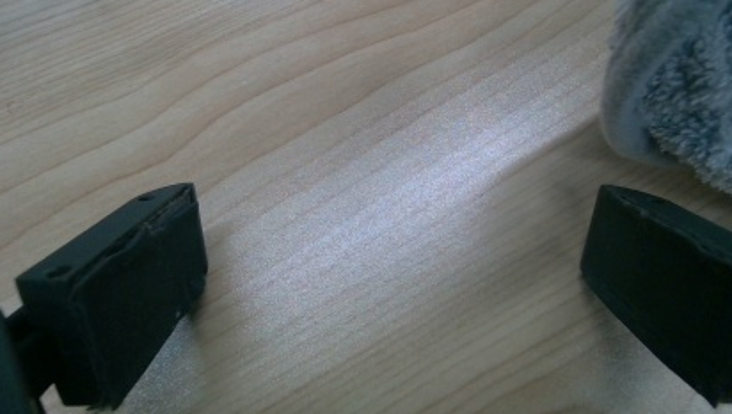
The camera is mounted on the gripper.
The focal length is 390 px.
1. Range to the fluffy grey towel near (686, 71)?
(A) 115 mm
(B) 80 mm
B
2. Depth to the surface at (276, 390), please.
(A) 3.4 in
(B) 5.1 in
A
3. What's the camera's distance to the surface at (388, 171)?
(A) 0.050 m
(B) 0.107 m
B
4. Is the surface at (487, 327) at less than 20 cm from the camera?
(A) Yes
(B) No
A
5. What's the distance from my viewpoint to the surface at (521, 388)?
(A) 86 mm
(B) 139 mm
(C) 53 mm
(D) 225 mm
A
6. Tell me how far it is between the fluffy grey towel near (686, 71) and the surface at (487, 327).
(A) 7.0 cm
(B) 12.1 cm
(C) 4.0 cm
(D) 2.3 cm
A
